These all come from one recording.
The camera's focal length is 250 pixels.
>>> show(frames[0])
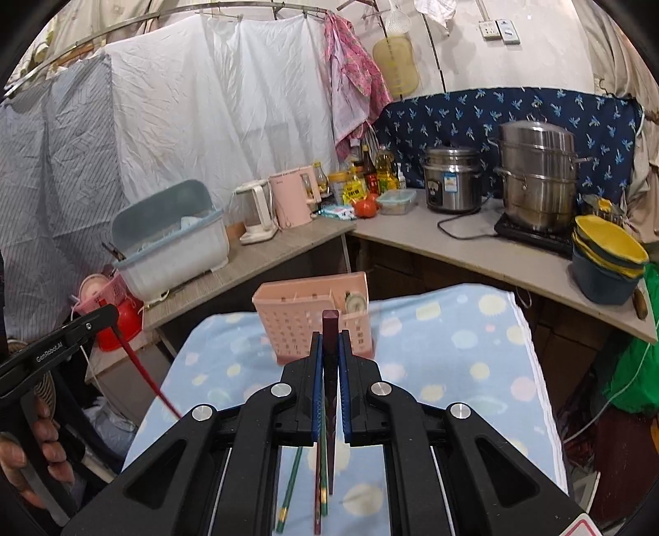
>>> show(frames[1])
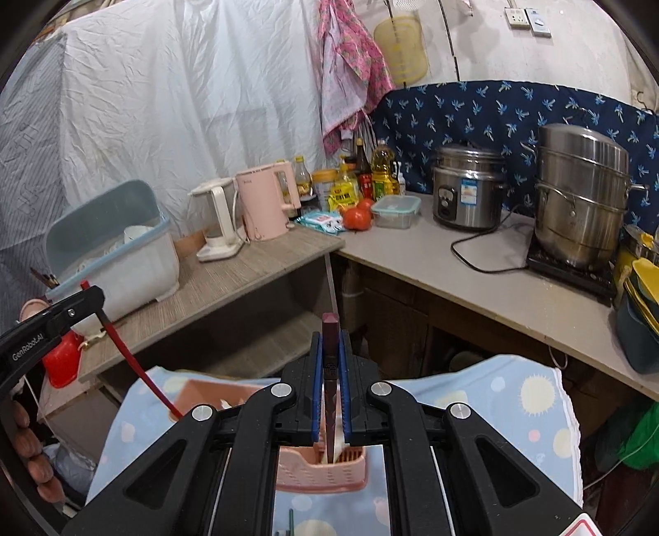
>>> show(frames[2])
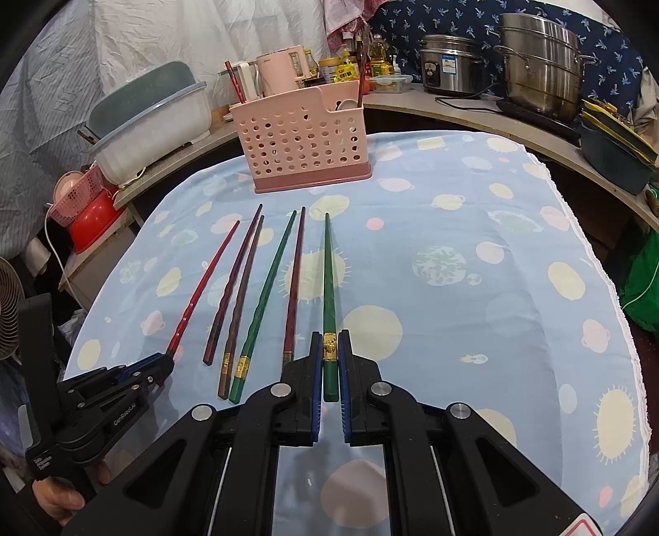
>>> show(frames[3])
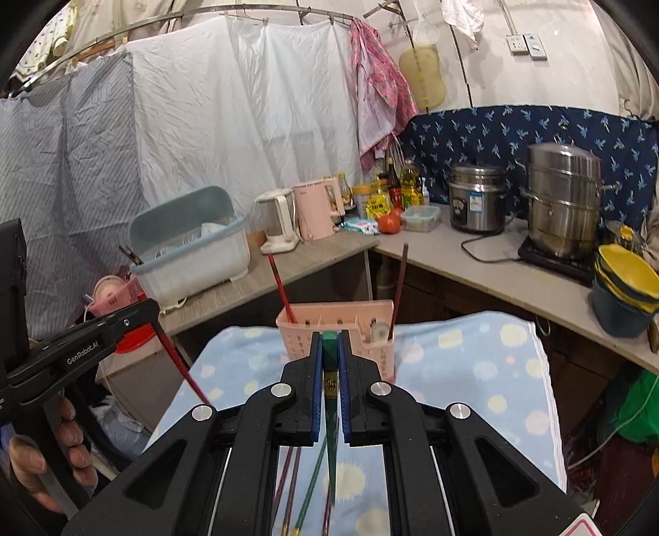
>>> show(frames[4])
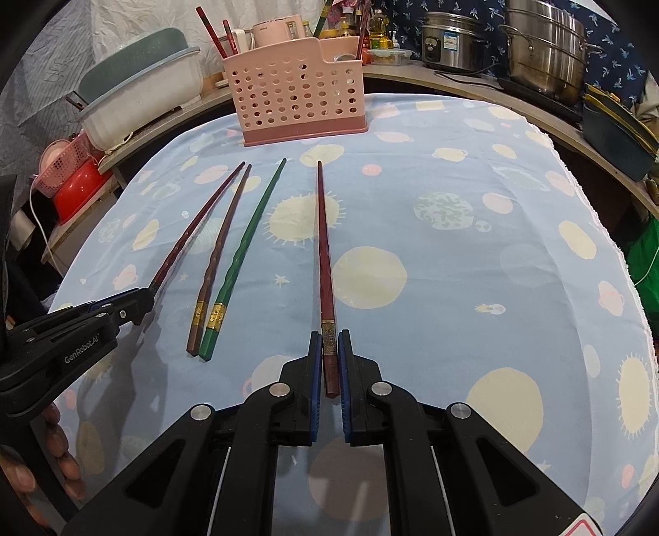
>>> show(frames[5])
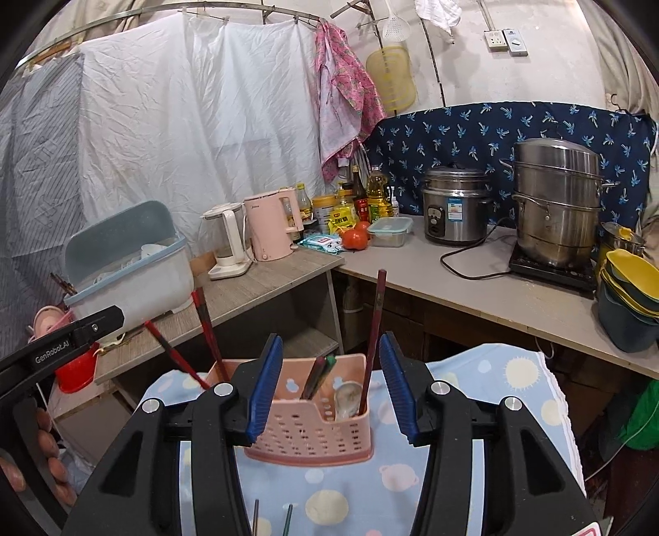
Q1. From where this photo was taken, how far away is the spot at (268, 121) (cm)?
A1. About 91.3 centimetres

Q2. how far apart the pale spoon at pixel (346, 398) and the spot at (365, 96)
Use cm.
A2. About 127.6 centimetres

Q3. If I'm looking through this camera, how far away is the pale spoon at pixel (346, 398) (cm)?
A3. About 28.0 centimetres

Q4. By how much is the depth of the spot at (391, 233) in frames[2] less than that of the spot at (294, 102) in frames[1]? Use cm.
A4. 59.0 centimetres

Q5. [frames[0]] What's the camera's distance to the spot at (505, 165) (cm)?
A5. About 58.5 centimetres

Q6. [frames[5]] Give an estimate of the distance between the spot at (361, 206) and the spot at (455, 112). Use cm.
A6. About 60.0 centimetres

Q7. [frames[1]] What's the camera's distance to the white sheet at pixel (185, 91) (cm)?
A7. About 55.6 centimetres

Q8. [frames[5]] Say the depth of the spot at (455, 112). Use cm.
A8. About 79.6 centimetres

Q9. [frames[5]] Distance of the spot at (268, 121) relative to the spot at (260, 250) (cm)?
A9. About 56.6 centimetres

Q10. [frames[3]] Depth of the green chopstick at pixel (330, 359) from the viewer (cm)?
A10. About 11.3 centimetres

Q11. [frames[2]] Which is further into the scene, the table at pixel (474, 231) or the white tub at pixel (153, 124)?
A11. The white tub

